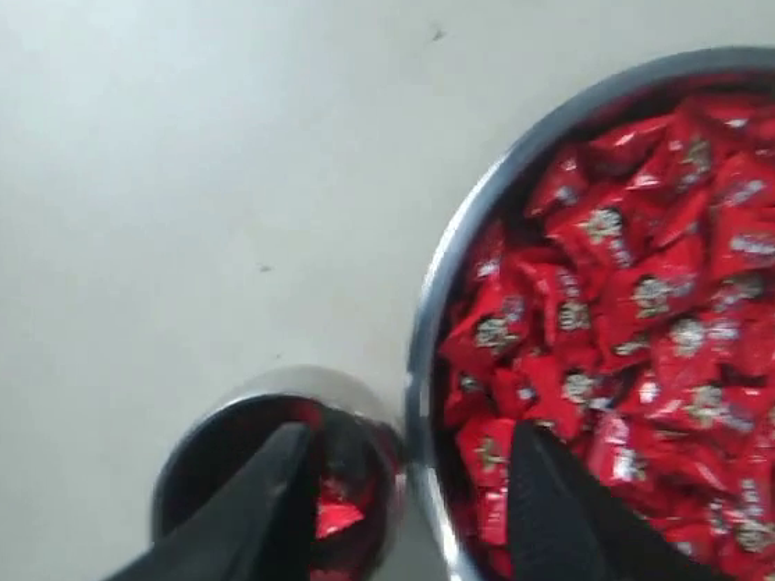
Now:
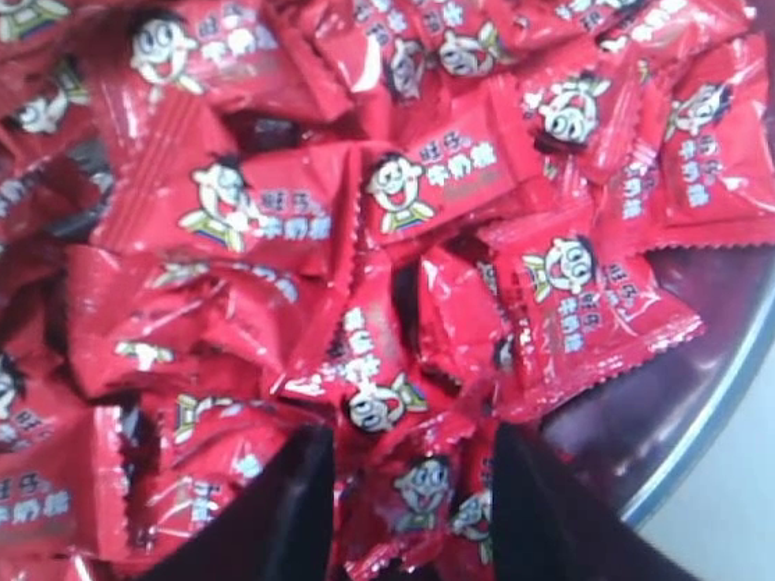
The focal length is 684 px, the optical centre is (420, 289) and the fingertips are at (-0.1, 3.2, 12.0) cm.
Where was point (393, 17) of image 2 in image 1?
out of view
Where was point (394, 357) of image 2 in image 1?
[769, 509]
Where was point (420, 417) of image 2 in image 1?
out of view
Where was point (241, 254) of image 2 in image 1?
[709, 429]
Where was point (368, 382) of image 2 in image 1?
[751, 519]
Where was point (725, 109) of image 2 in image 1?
out of view
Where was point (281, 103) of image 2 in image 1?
[738, 364]
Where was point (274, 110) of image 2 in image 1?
[735, 366]
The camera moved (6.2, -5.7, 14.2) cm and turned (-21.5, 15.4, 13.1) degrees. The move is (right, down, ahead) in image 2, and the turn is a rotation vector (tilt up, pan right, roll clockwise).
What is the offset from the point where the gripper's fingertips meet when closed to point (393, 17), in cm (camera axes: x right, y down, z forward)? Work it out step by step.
In image 1: out of view, so can't triangulate
Depth ≈ 13.0 cm
Right of the camera = (x - centre x) · depth / focal length = (393 - 420) · 13.0 / 684 = -0.5 cm
Down from the camera = (y - centre y) · depth / focal length = (17 - 289) · 13.0 / 684 = -5.2 cm
Offset = (right, down, depth) - fingertips = (-0.5, -5.2, 13.0) - (-0.1, 3.2, 12.0) = (-0.4, -8.4, 1.0) cm
Between the fingers? no
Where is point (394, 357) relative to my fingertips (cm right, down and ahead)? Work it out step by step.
In image 1: (769, 509)
Lens distortion: small
Corrected for the turn = (769, 509) rotated by (21.5, -15.4, -13.1) degrees = (562, 184)
Shift in y = 184 - 357 = -173 px
Pixels from centre = 184 - 289 = -105 px
Depth = (focal length · move down - pixels from centre · move ahead) / shift = (684 · (-5.7) - (-105) · 14.2) / (-173) = (-3898.8 - (-1491)) / (-173) = -2407.8 / (-173) = 13.9 cm
Right of the camera = (x - centre x) · depth / focal length = (394 - 420) · 13.9 / 684 = -0.5 cm
Down from the camera = (y - centre y) · depth / focal length = (357 - 289) · 13.9 / 684 = 1.4 cm
Offset = (right, down, depth) - fingertips = (-0.5, 1.4, 13.9) - (-0.1, 3.2, 12.0) = (-0.4, -1.8, 1.9) cm
Between the fingers? no
